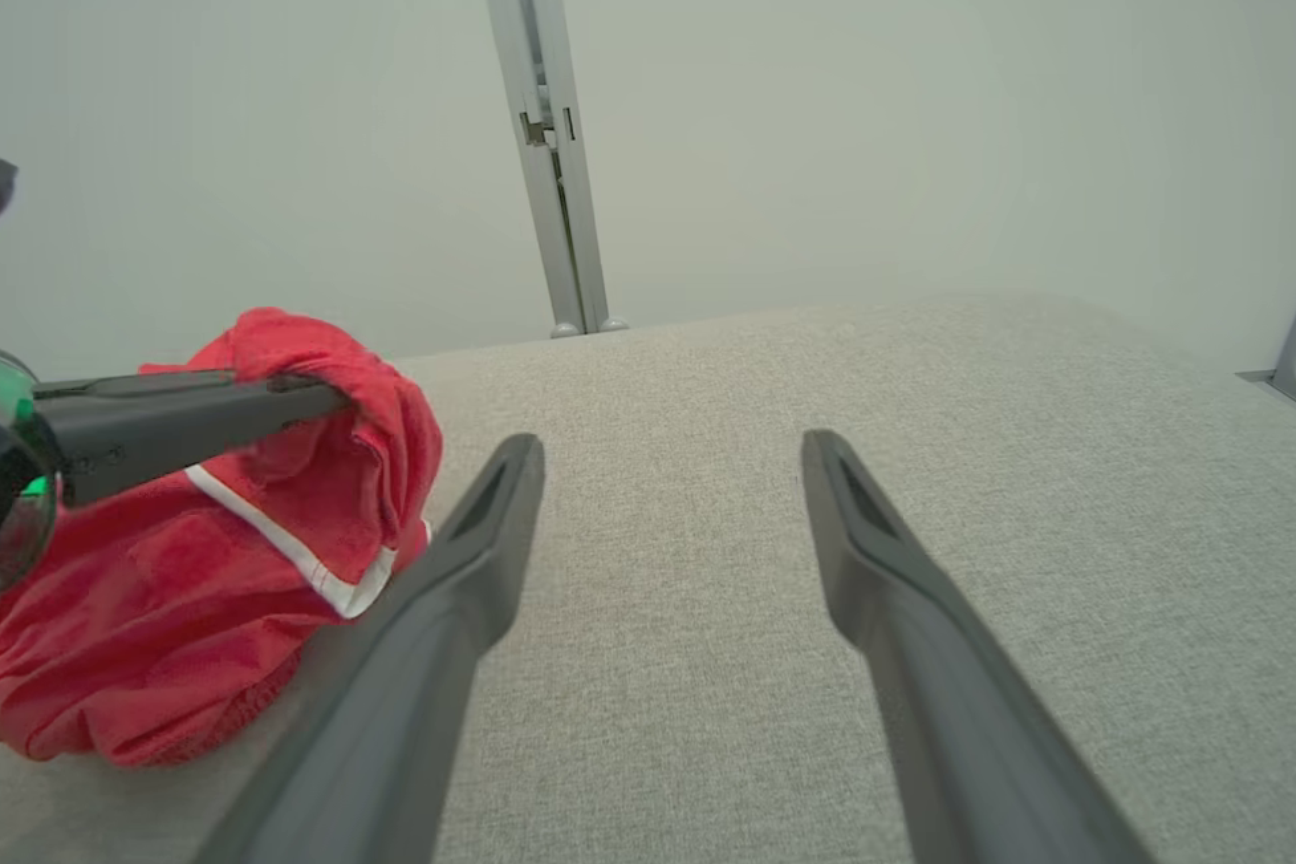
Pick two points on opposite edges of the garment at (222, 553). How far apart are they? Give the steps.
Real span ~ 14.0 cm
Edges: (99, 751), (355, 343)
Span in the image = sqrt((355 - 99)**2 + (751 - 343)**2) = 482 px
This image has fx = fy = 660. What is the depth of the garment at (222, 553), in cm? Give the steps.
Distance from the camera = focal length * real span / span in the image = 660 * 14.0 / 482 = 19.2 cm
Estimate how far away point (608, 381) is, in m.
0.432
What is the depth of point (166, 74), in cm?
71.5
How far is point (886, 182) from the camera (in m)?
0.793
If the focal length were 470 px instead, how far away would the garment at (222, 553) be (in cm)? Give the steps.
Distance from the camera = focal length * real span / span in the image = 470 * 14.0 / 482 = 13.7 cm
